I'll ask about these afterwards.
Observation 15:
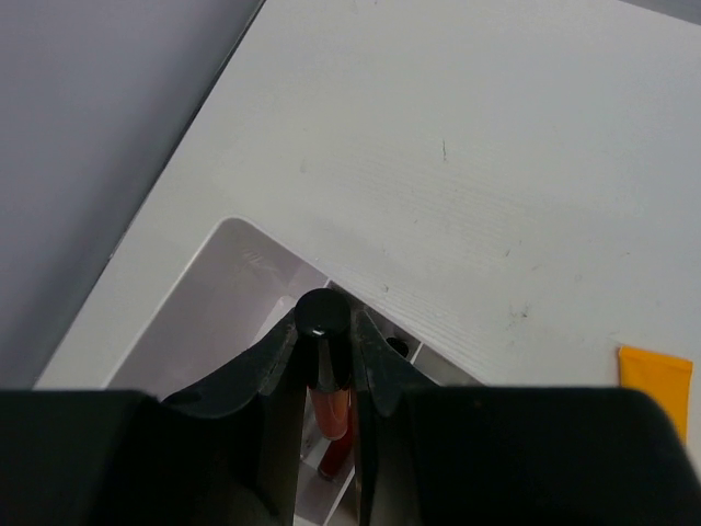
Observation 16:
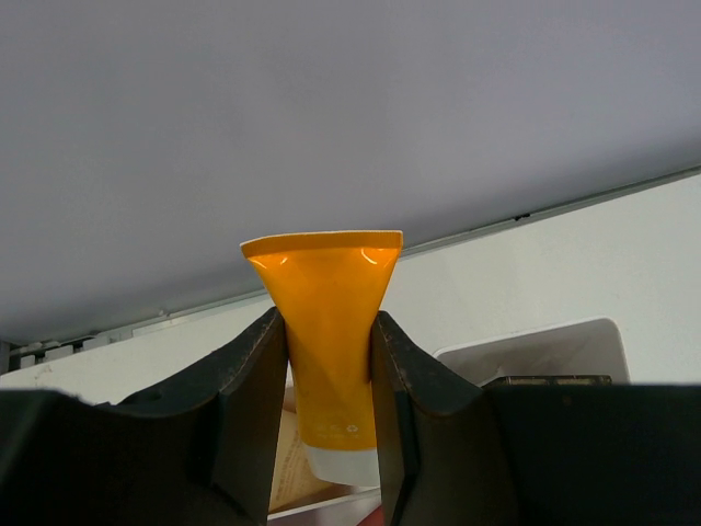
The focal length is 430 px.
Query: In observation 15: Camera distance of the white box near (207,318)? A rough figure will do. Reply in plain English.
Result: The camera sees the white box near (207,318) at a depth of 20 centimeters.
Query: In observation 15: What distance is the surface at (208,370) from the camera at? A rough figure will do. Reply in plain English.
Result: The distance between the lens and the surface at (208,370) is 23 centimeters.
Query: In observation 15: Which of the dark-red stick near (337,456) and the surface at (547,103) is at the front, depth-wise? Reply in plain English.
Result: Comparing the dark-red stick near (337,456) with the surface at (547,103), the nearer to the camera is the dark-red stick near (337,456).
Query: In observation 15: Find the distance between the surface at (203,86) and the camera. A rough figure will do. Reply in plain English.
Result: The distance between the lens and the surface at (203,86) is 37 centimeters.
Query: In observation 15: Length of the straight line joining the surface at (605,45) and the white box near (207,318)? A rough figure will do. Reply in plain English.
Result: The white box near (207,318) lies at a distance from the surface at (605,45) of about 37 centimeters.
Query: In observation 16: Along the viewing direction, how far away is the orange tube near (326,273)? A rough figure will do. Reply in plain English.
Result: Relative to the camera, the orange tube near (326,273) sits at a depth of 12 centimeters.
